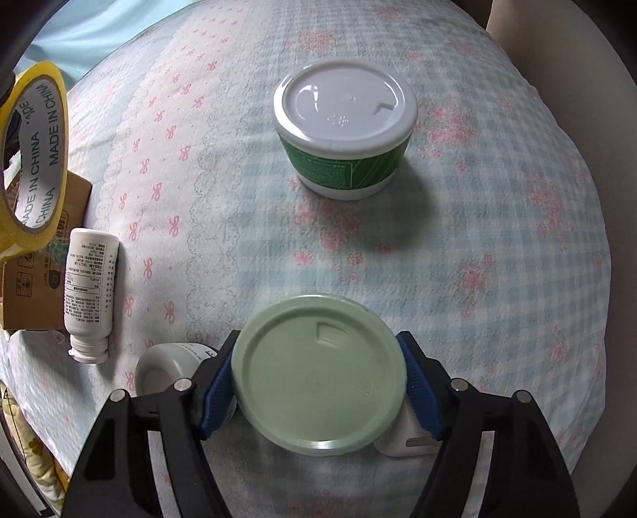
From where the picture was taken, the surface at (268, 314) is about 9.1 centimetres away.
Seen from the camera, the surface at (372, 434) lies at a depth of 7.8 centimetres.
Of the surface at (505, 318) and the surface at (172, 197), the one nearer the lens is the surface at (505, 318).
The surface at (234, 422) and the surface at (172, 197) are 16.1 centimetres apart.
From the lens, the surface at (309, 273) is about 13.4 centimetres away.
